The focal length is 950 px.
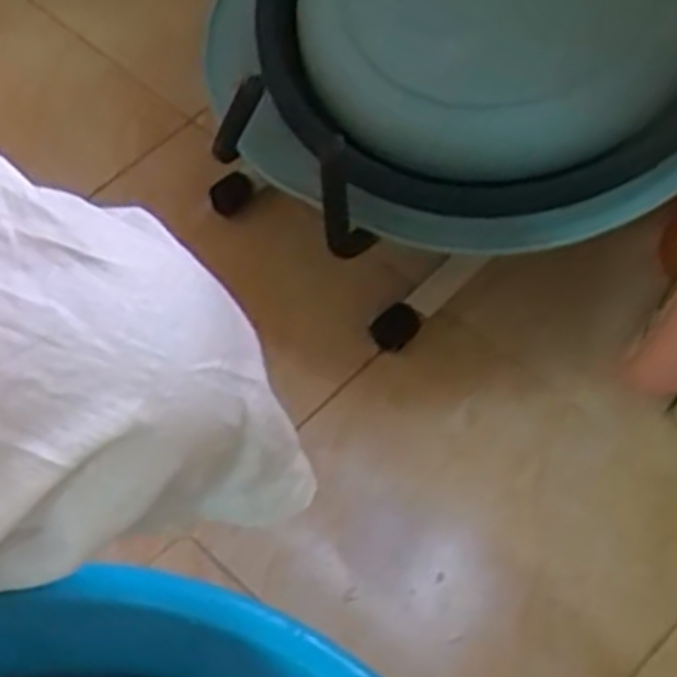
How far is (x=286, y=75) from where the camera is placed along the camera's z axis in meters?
0.699

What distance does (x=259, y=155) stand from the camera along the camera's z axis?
731 mm

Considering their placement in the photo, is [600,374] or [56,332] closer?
[56,332]

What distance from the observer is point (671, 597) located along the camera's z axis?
2.363 ft

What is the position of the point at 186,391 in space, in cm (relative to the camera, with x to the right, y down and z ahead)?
(-5.0, 1.7, 30.4)

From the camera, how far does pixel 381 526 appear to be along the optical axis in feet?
2.396

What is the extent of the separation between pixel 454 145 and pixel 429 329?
193 millimetres

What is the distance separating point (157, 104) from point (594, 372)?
46.7 centimetres

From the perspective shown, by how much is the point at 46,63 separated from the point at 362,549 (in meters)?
0.587

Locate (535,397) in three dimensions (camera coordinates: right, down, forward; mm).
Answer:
(155, 50, 804)

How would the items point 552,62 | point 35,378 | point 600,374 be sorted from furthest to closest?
1. point 600,374
2. point 552,62
3. point 35,378

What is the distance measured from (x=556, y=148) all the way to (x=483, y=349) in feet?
0.669

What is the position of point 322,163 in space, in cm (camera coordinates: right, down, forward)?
(-1.4, -12.4, 69.6)

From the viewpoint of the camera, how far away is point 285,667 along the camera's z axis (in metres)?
0.502

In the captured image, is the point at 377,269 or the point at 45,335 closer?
the point at 45,335

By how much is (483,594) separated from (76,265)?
499mm

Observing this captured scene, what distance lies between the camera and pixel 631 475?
2.517 feet

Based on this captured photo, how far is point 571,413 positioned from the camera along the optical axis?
0.796 m

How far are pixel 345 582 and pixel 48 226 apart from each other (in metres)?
0.471

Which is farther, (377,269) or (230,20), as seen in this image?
(377,269)

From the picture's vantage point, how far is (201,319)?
0.312m

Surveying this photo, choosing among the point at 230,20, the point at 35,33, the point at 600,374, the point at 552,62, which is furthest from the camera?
the point at 35,33

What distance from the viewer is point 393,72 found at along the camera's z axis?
2.212 ft
